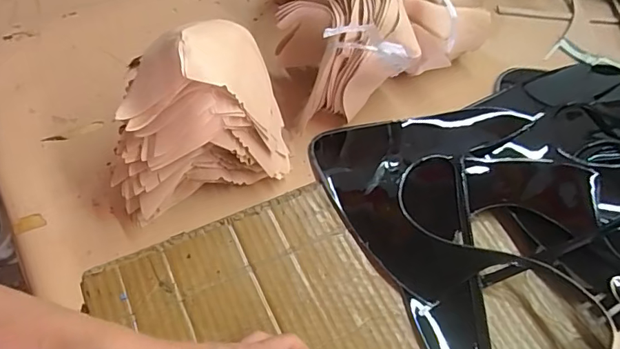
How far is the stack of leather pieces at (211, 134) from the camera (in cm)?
38.9
